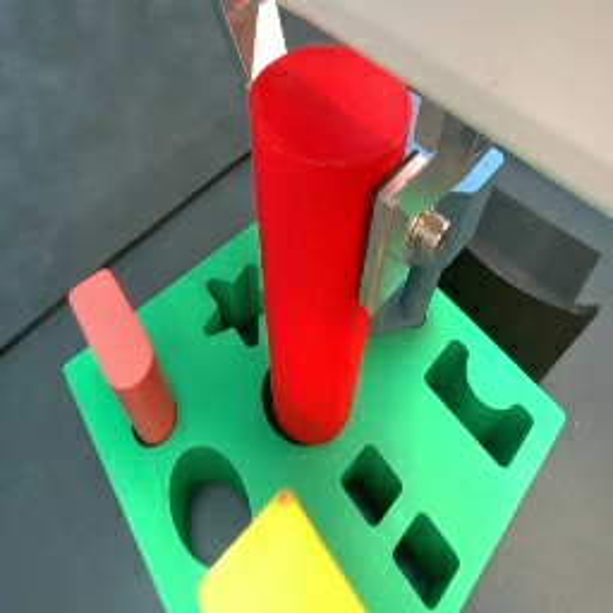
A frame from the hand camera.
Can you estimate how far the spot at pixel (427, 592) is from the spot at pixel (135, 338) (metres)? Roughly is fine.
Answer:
around 0.20 metres
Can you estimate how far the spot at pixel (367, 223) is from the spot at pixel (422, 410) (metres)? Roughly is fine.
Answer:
around 0.13 metres
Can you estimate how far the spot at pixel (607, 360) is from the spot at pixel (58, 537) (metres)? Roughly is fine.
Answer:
around 0.43 metres
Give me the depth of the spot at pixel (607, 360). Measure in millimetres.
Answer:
around 313 millimetres
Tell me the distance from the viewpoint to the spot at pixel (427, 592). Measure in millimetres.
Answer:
around 226 millimetres
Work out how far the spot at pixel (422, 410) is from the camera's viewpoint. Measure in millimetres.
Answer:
around 233 millimetres
